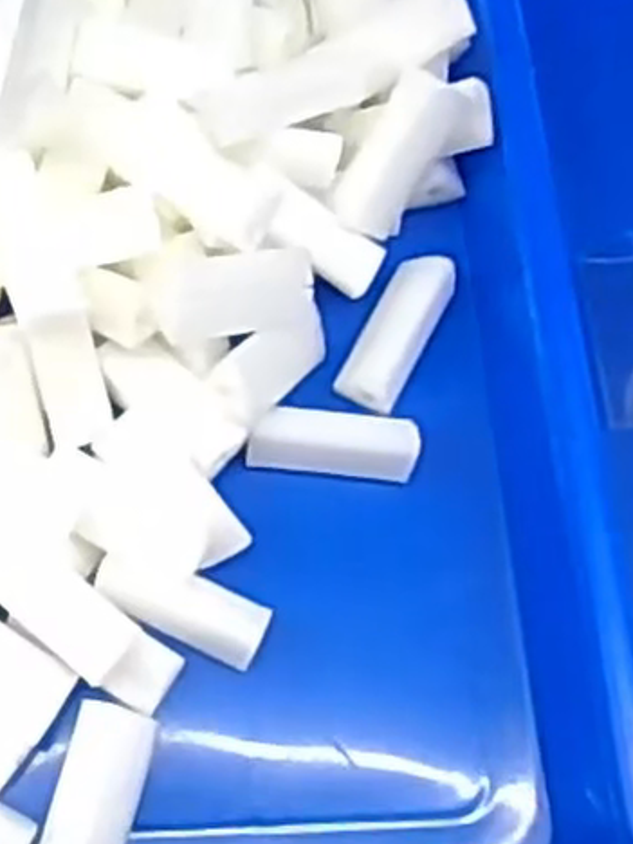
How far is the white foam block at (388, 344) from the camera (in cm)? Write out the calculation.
Edges: (438, 255), (358, 406)
Physical size: about 4.9 cm
Apparent size = sqrt((438 - 358)^2 + (406 - 255)^2) = 171 px
Focal length: about 1220 px
Depth = focal length * physical size / apparent size = 1220 * 4.9 / 171 = 35.0 cm
